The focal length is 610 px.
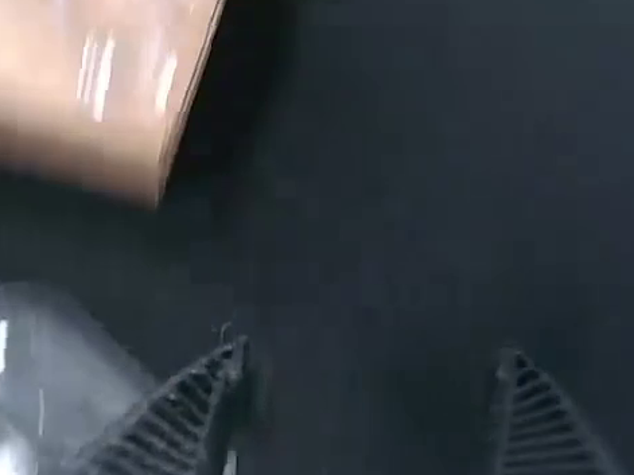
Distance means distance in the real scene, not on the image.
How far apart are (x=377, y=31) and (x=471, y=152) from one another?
0.068 metres

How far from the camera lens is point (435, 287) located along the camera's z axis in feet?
0.834

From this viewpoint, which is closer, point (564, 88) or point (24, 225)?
point (24, 225)

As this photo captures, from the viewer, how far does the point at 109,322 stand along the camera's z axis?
8.68 inches

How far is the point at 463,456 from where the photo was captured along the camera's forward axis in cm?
24.3

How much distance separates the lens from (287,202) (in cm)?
24.6

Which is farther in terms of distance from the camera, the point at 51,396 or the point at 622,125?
the point at 622,125

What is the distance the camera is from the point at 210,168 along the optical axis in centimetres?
24.2

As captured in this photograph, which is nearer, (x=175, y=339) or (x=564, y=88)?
(x=175, y=339)

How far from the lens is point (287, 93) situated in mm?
257

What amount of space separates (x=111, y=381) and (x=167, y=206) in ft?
0.222

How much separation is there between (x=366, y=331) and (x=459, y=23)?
0.151 m

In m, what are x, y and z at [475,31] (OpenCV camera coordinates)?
(0.074, -0.096, 0.288)

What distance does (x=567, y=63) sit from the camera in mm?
296

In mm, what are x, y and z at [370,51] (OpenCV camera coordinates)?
(24, -82, 272)

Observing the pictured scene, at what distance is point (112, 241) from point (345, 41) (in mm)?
132

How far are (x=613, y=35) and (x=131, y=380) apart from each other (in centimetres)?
27.6

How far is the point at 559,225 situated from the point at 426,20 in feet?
0.363

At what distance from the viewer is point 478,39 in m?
0.288

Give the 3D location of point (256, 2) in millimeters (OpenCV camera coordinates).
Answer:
(-26, -100, 264)

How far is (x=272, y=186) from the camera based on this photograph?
0.246 metres
